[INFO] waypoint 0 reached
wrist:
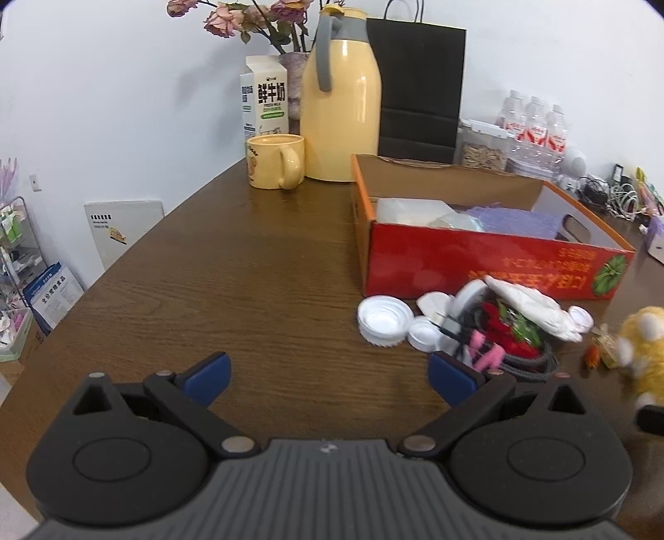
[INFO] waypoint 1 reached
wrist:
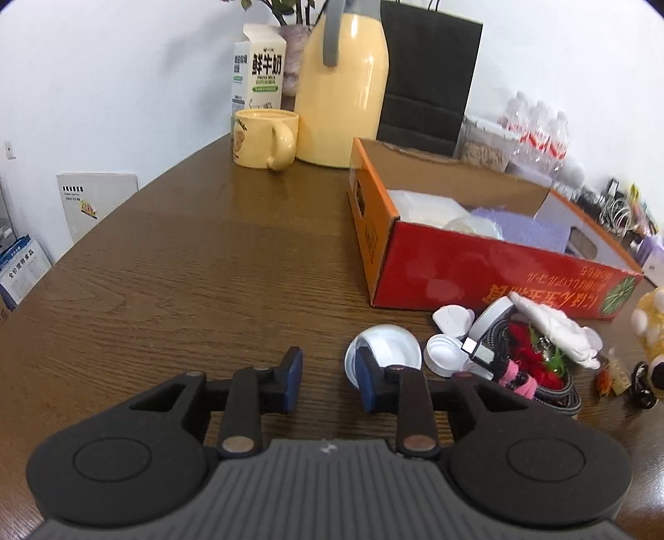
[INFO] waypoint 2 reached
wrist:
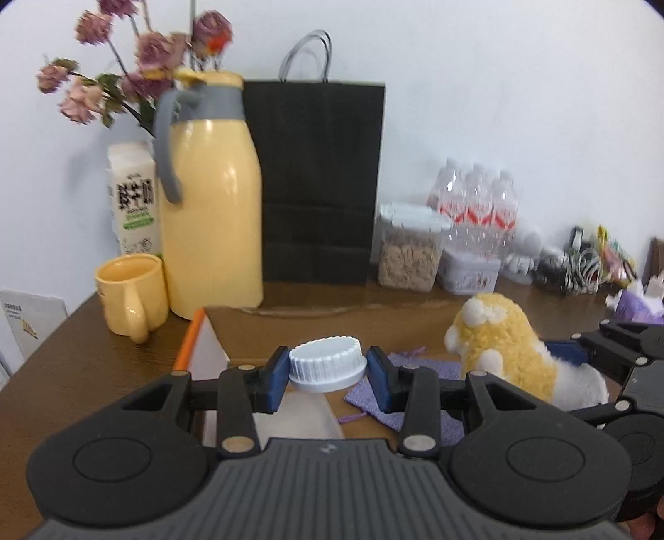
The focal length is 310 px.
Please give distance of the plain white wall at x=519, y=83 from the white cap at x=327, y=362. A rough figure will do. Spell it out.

seventy centimetres

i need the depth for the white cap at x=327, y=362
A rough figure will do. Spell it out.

thirteen centimetres

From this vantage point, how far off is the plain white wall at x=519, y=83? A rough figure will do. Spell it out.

forty-seven centimetres

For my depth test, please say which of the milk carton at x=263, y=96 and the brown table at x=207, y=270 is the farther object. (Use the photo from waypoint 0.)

the milk carton

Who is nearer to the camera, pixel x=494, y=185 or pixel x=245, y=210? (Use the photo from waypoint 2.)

pixel x=245, y=210

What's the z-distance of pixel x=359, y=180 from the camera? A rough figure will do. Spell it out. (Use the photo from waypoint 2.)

forty-five centimetres

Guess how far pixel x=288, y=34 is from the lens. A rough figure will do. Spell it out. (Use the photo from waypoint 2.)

forty-four centimetres

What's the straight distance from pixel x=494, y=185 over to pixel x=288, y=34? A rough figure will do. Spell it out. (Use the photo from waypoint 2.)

fifty centimetres

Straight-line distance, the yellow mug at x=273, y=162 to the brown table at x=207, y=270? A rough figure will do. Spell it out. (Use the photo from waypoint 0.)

twenty-three centimetres

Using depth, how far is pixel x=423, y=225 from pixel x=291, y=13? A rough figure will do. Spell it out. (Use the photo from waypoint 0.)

forty-five centimetres

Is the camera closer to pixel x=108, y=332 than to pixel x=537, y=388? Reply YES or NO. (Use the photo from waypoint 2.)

NO

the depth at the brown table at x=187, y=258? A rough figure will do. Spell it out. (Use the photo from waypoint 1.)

twenty-four centimetres

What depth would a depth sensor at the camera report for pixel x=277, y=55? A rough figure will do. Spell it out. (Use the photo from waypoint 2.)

forty-six centimetres

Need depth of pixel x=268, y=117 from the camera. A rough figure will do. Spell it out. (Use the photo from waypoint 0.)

fifty-three centimetres

